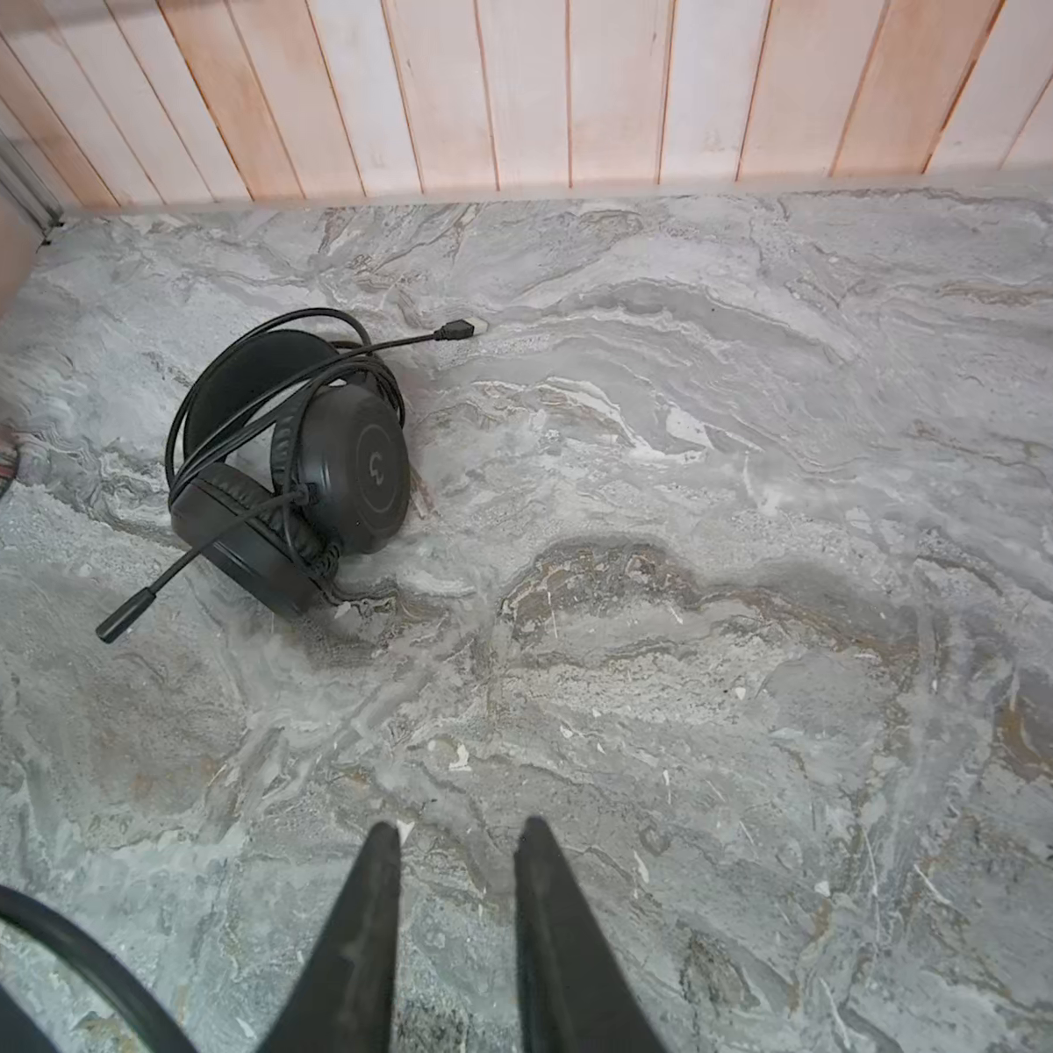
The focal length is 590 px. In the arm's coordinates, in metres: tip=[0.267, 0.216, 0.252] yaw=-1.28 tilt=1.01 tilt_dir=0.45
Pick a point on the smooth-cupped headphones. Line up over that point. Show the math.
Smooth-cupped headphones: at (276, 535)
Spot straight below the gripper: (559, 866)
Error right in the image ≈ -0.131 m
Error up in the image ≈ 0.147 m
Image right, in the arm's axes = (cos(yaw), sin(yaw)) = (cos(-1.28), sin(-1.28)) = (0.287, -0.958)
Image up, in the arm's axes = (-sin(yaw), cos(yaw)) = (0.958, 0.287)
Move = error right · image right + error up · image up = -0.131 · (0.287, -0.958) + 0.147 · (0.958, 0.287) = (0.103, 0.168) m
New position = tip + move = (0.267, 0.216) + (0.103, 0.168) = (0.370, 0.384) m
Length of the move = √(0.103² + 0.168²) = 0.197 m
Lined up to begin with (within 0.02 m)? 0.197 ≥ 0.02, so no
